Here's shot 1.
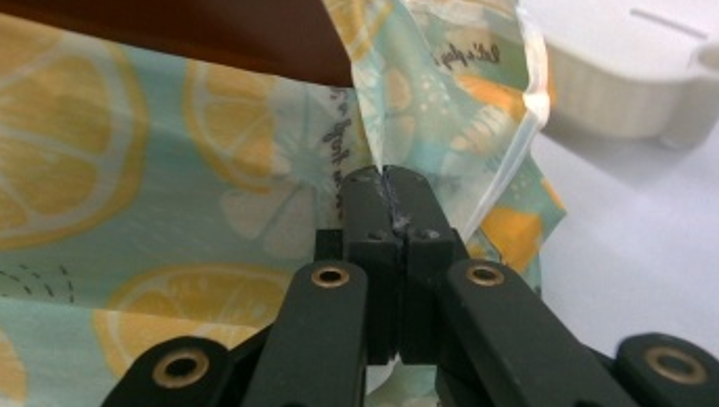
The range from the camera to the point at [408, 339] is 8.3cm.
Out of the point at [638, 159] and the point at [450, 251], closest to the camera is the point at [450, 251].
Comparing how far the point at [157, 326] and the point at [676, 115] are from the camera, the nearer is the point at [157, 326].
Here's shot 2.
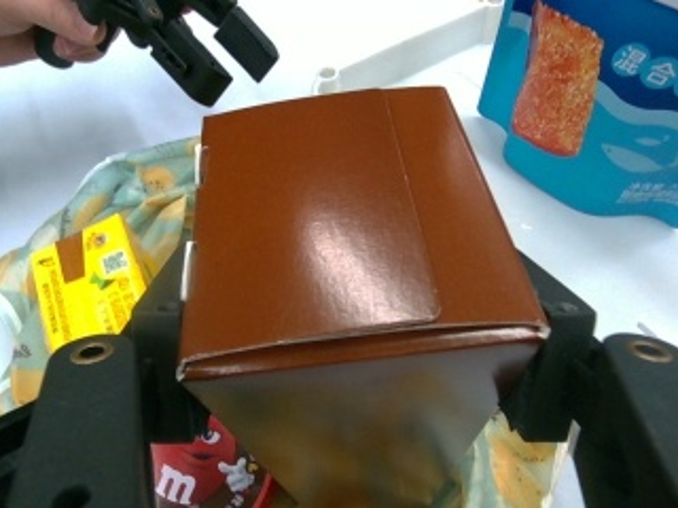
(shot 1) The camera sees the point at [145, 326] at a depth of 11.2cm.
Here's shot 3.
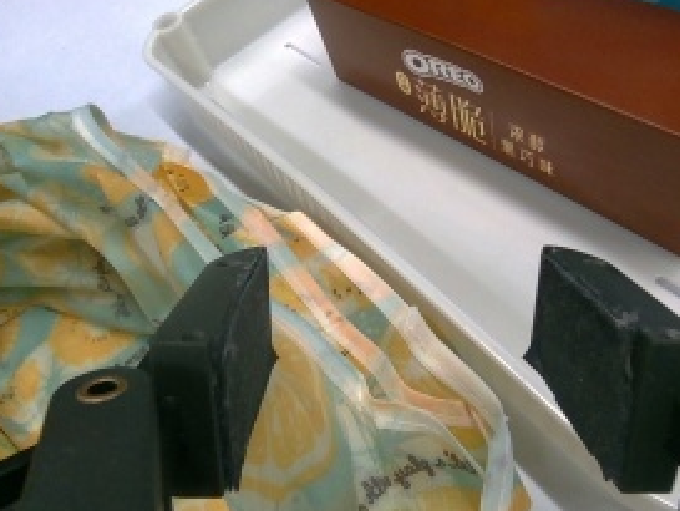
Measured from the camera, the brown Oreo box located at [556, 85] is 17.1cm away.
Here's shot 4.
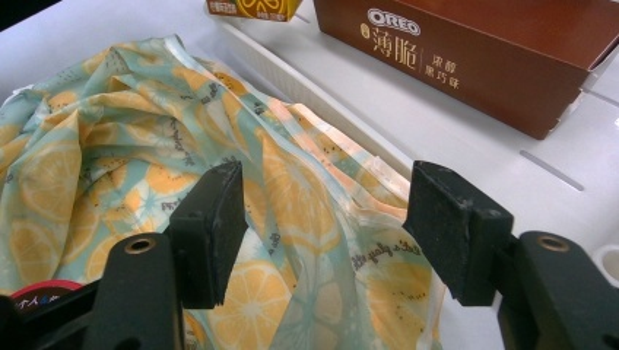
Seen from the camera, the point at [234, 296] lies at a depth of 17.2cm.
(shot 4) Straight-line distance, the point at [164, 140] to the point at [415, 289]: 18.8cm.
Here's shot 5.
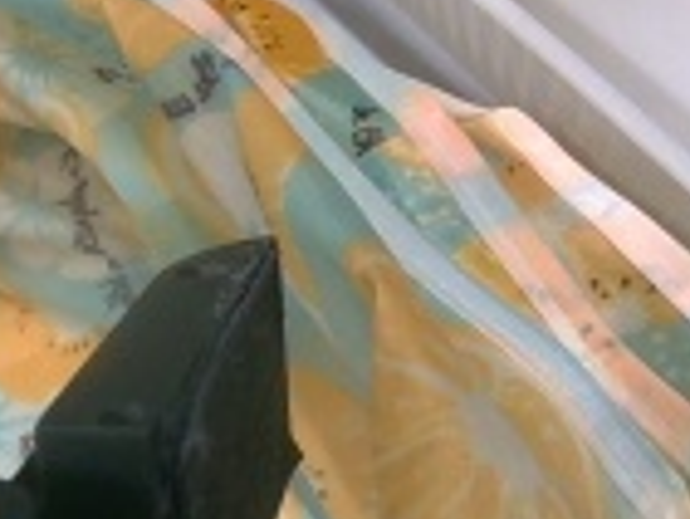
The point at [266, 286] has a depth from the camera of 9.5cm.
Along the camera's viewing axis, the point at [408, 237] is 12.8cm out.
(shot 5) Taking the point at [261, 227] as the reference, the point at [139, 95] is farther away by 4.4cm.
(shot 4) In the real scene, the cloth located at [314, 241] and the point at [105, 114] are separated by 19.1cm, point to point.
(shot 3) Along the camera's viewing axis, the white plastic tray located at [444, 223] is 22.0cm out.
